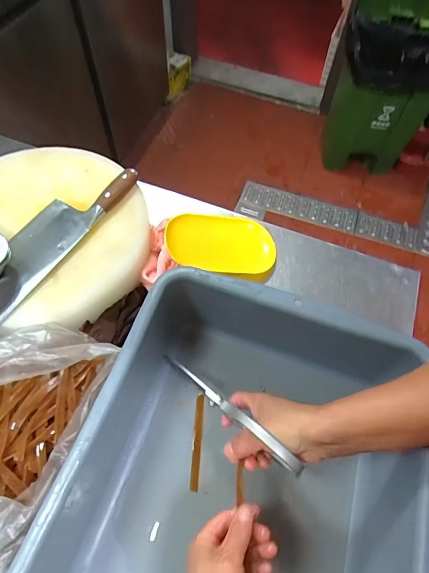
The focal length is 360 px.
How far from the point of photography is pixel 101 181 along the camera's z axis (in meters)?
0.611

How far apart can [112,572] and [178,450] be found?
153 millimetres

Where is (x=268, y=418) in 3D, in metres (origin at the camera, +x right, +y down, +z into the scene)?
(0.057, 0.141, 0.386)

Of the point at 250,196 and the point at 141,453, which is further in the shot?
the point at 250,196

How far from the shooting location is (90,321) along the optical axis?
0.560m

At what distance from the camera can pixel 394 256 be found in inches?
73.02

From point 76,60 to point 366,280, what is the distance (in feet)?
3.177

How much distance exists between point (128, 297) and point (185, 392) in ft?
0.575

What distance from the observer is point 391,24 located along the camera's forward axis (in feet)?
7.074

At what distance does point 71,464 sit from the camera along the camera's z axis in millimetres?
371

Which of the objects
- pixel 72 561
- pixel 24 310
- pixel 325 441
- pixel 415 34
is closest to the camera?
pixel 325 441

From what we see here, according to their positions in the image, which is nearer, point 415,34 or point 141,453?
point 141,453

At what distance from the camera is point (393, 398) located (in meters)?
0.350

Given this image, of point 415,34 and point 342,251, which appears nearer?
point 342,251

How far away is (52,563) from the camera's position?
1.396ft

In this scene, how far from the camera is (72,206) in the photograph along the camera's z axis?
587 mm

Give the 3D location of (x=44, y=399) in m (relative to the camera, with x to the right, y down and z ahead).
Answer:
(-0.212, 0.141, 0.451)

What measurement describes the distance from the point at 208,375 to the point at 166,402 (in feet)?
0.260

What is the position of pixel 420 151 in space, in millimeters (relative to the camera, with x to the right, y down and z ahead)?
(1159, -759, 2030)

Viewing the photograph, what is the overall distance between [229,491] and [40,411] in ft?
0.867

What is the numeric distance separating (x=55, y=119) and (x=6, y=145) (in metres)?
0.669

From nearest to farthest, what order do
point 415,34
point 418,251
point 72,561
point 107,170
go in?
point 72,561 < point 107,170 < point 418,251 < point 415,34

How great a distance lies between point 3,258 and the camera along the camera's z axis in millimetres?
507
